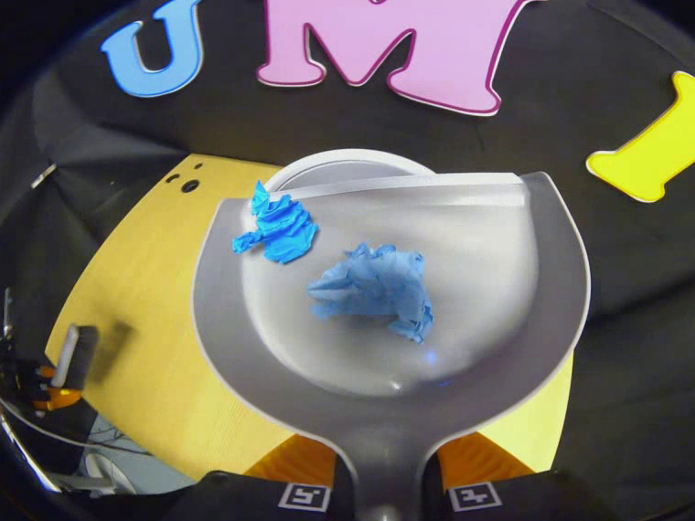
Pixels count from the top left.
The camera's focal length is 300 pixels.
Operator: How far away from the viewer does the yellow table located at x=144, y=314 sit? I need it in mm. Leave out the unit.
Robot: 409
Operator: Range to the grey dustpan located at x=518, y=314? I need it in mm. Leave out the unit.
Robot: 118
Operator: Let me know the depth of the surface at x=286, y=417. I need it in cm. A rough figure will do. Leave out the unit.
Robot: 10
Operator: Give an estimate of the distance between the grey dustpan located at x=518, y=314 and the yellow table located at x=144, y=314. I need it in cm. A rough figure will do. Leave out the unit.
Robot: 53
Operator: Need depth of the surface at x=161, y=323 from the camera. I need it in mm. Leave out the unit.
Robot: 400
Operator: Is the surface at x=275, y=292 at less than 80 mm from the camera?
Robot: no
